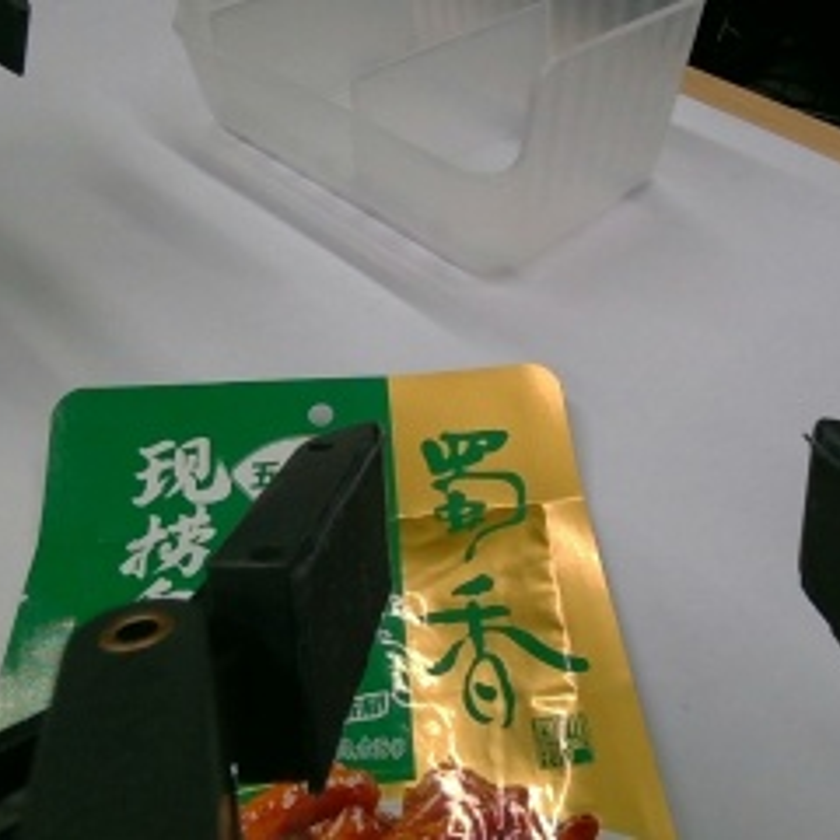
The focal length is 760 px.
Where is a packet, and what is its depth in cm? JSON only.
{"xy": [498, 705], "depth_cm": 19.5}
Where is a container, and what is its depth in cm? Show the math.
Location: (474, 113)
Endpoints: (236, 136), (663, 136)
Span in pixels = 663 − 236 = 427 px
Actual span ≈ 21.5 cm
Depth = focal length × actual span ÷ span in pixels = 760 × 21.5 ÷ 427 = 38.3 cm
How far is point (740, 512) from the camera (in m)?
0.249
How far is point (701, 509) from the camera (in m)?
0.250
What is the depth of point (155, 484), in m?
0.233
